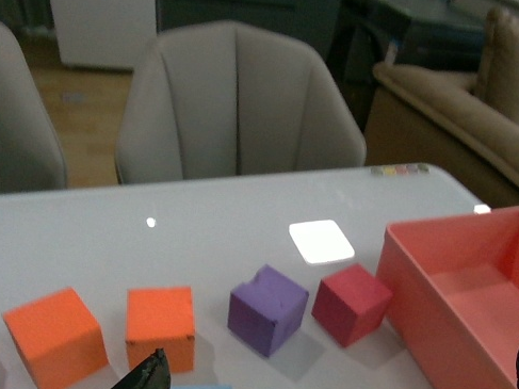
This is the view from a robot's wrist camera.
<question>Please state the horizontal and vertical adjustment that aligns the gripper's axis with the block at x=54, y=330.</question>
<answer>21 cm to the left, 16 cm down</answer>
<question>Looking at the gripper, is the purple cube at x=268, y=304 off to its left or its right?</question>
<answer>Left</answer>
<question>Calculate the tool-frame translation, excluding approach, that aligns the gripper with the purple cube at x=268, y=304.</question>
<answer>3 cm to the left, 18 cm down</answer>
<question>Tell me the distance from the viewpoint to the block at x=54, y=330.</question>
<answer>About 36 cm</answer>
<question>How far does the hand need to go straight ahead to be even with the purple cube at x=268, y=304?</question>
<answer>About 26 cm</answer>
